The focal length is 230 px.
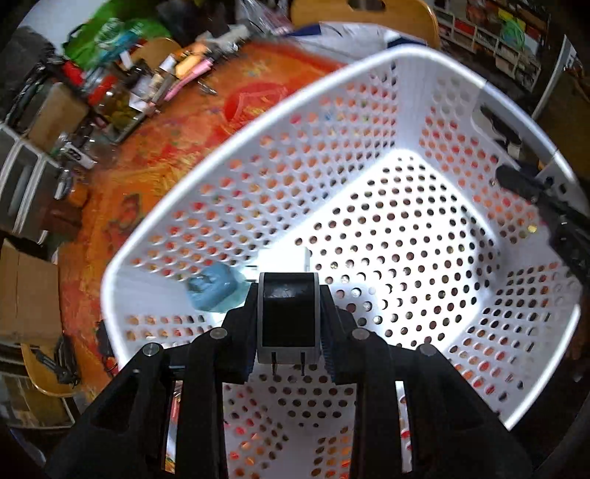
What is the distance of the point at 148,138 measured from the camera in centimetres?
41.2

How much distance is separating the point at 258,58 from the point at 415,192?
463 mm

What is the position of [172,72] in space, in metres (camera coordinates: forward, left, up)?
(0.414, 0.304, 0.420)

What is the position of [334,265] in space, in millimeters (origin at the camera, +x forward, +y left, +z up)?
(212, -43, -30)

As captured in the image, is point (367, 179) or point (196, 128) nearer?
point (367, 179)

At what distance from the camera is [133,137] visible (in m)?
0.443

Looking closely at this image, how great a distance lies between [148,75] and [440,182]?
70.3 cm

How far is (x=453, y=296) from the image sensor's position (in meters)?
0.170

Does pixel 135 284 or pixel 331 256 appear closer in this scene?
pixel 135 284

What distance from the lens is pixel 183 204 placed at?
13.3 cm

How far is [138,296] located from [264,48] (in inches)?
23.09

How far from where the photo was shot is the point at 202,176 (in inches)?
5.03

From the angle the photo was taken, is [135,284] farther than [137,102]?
No

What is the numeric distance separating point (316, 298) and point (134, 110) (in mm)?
640

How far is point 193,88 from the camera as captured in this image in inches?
16.91

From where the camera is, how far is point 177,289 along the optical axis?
0.581ft

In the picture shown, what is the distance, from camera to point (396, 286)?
18.9 centimetres

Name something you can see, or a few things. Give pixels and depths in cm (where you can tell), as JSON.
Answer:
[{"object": "black-and-grey plug adapter", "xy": [288, 317], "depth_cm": 10.4}, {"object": "white perforated plastic basket", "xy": [257, 154]}]
